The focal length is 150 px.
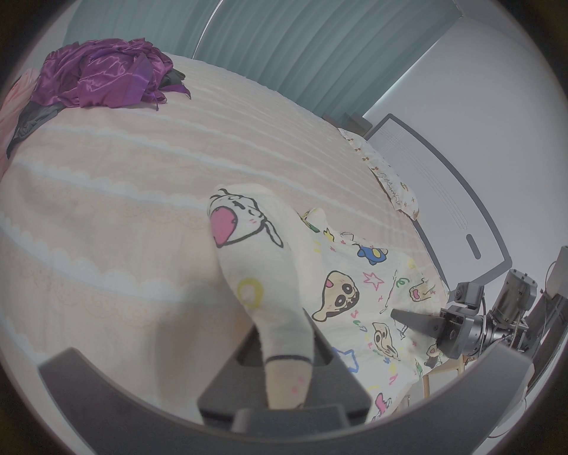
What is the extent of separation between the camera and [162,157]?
0.434 feet

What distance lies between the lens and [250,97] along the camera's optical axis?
1.423 ft

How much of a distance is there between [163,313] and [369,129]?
1761 millimetres

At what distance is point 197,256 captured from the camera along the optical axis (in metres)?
0.107

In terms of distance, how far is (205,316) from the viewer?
3.43 inches

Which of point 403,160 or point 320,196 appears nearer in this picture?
point 320,196

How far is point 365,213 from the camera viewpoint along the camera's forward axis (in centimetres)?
34.1

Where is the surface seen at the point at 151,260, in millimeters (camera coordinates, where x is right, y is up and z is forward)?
(-93, -23, 87)

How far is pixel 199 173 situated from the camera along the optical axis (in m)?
0.149

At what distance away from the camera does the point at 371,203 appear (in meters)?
0.420

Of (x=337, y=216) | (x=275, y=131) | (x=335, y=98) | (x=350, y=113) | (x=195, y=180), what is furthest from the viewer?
(x=350, y=113)

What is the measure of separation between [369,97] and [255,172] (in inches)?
72.32

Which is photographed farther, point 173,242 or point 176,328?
point 173,242

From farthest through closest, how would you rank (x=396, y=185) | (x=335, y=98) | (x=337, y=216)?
(x=335, y=98), (x=396, y=185), (x=337, y=216)

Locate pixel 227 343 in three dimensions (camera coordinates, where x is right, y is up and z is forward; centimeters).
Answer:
(-3.8, -7.8, 8.5)

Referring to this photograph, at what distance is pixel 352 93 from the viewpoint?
113.4 cm

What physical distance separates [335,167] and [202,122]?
35.1 cm

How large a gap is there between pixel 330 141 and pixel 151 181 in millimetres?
715

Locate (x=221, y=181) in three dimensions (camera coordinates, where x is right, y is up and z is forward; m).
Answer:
(-0.068, 0.051, 0.159)

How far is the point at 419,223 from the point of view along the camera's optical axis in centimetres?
80.0

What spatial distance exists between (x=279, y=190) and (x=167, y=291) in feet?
0.553

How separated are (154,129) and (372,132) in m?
1.626

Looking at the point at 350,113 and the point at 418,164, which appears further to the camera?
the point at 350,113
